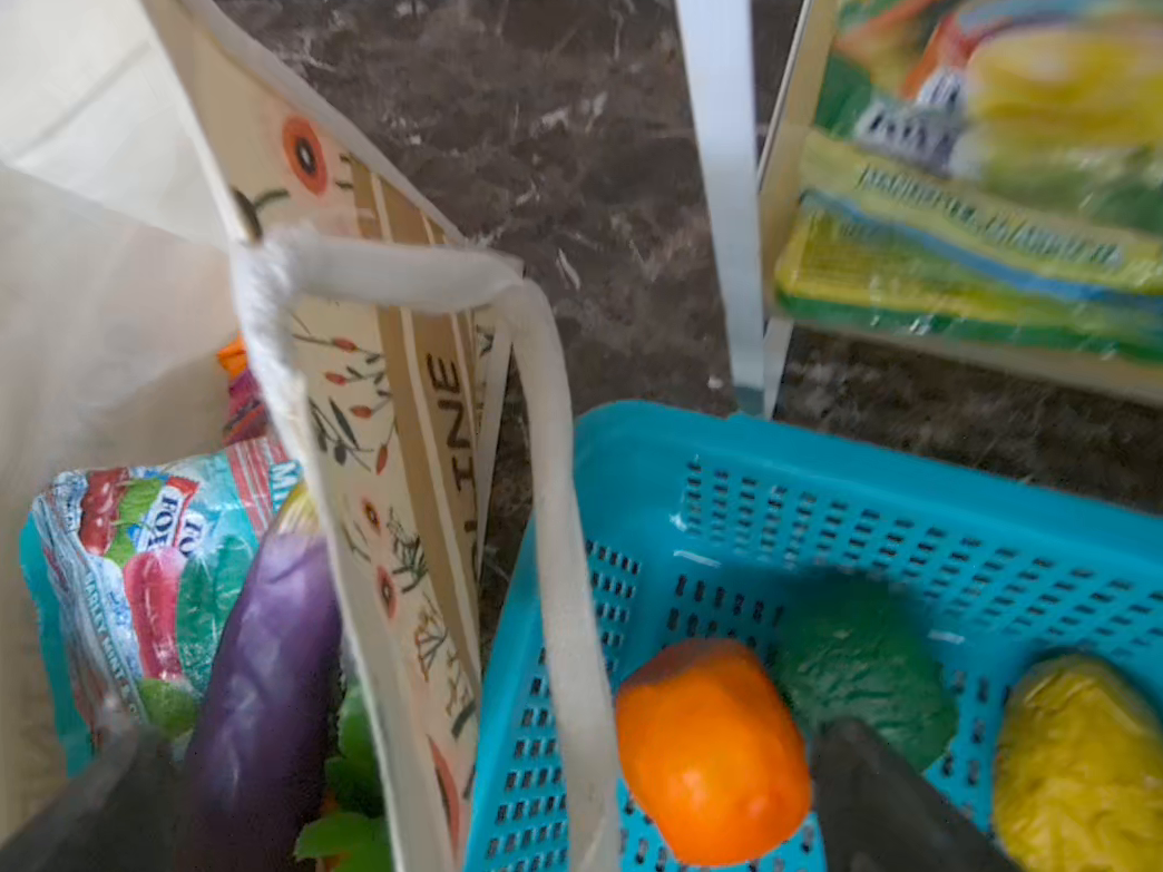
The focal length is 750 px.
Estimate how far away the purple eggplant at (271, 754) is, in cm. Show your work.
Actual size ≈ 4.2 cm
Edge pixels: (190, 742), (323, 762)
Apparent size = √((323 - 190)² + (762 - 742)²) = 134 px
Distance from the camera = focal length · actual size / apparent size = 750 · 4.2 / 134 = 23.5 cm
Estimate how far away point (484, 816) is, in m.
0.260
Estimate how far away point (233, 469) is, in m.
0.284
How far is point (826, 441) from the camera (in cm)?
26.4
